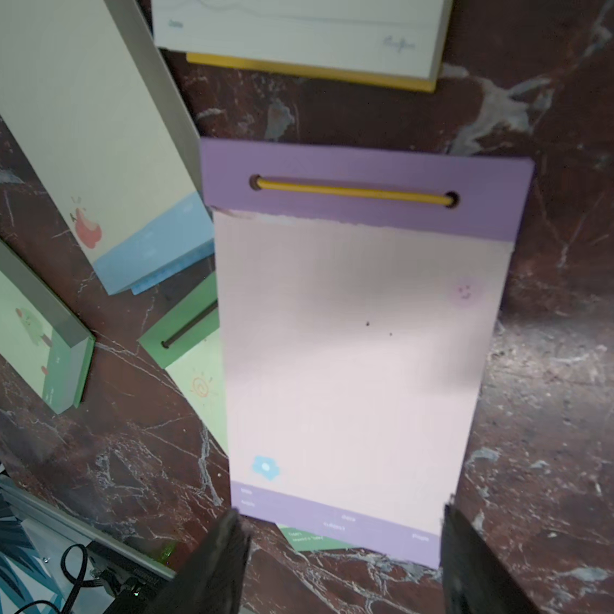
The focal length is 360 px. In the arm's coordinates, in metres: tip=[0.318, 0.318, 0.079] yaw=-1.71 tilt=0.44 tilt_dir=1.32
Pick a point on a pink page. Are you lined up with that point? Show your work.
Pink page: pixel (360, 287)
Where the gripper would land: (390, 426)
Gap right in the image: about -0.013 m
Gap up in the image: about 0.048 m
Image right, in the arm's axes = (cos(yaw), sin(yaw)) = (cos(-1.71), sin(-1.71)) = (-0.139, -0.990)
Image up, in the arm's axes = (-sin(yaw), cos(yaw)) = (0.990, -0.139)
Move = gap right * image right + gap up * image up = -0.013 * (-0.139, -0.990) + 0.048 * (0.990, -0.139) = (0.049, 0.006) m
Target = tip + move = (0.318, 0.318) + (0.049, 0.006) = (0.367, 0.324) m
Length of the move = sqrt(0.049^2 + 0.006^2) = 0.049 m
Lined up (within 0.02 m)? 0.049 >= 0.02, so no
